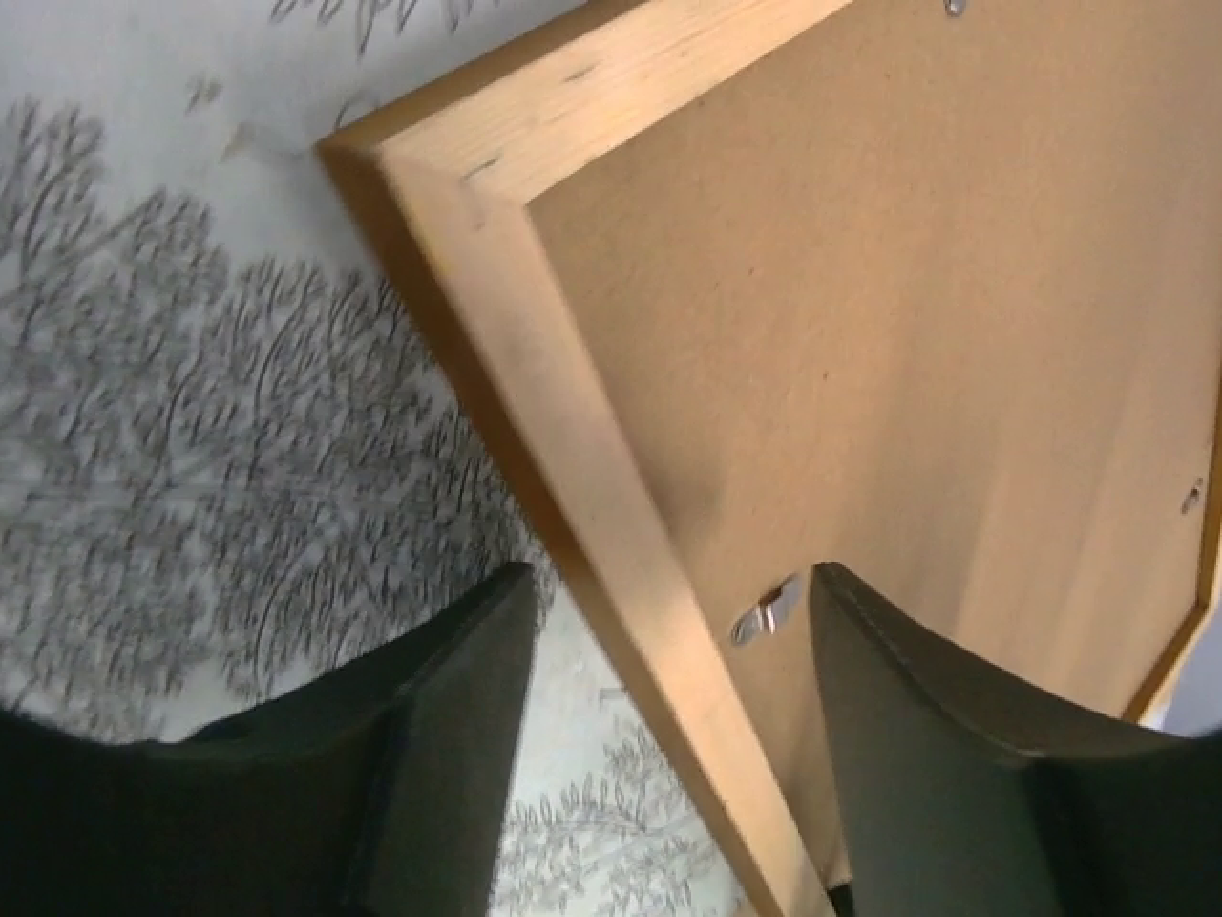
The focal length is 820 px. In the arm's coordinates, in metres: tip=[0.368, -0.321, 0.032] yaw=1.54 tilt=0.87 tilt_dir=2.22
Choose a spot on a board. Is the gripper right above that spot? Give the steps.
Board: pixel (816, 249)
Where the gripper would land: (663, 564)
Gap right in the image: about 0.047 m
Gap up in the image: about 0.052 m
Image right, in the arm's axes = (cos(yaw), sin(yaw)) = (cos(1.54), sin(1.54)) = (0.031, 1.000)
Image up, in the arm's axes = (-sin(yaw), cos(yaw)) = (-1.000, 0.031)
Move = gap right * image right + gap up * image up = 0.047 * (0.031, 1.000) + 0.052 * (-1.000, 0.031) = (-0.051, 0.049) m
Target = tip + move = (0.368, -0.321) + (-0.051, 0.049) = (0.317, -0.272) m
Distance to move = sqrt((-0.051)^2 + 0.049^2) = 0.071 m
Lined up (within 0.02 m)? 0.071 >= 0.02, so no
